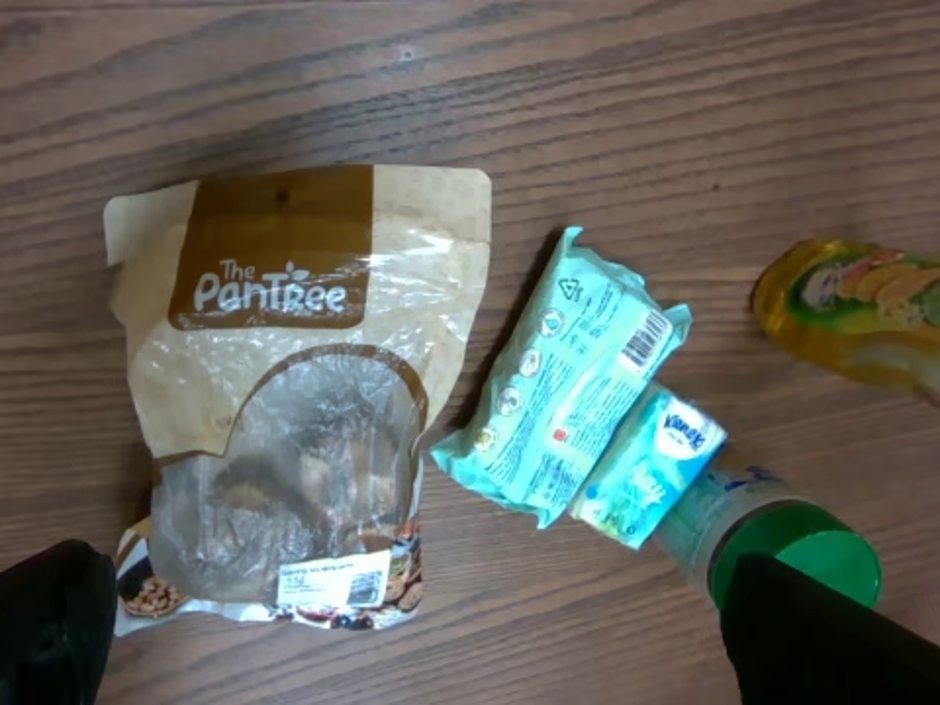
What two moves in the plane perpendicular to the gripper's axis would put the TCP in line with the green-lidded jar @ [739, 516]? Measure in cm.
14.6 centimeters right, then 11.7 centimeters down

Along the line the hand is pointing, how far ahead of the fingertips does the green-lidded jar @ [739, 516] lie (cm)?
around 15.2 centimeters

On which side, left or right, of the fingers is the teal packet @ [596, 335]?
right

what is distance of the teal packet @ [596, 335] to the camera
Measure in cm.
around 28.1 centimeters

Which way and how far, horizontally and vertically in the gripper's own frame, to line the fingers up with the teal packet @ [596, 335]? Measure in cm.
8.1 centimeters right, then 4.4 centimeters down

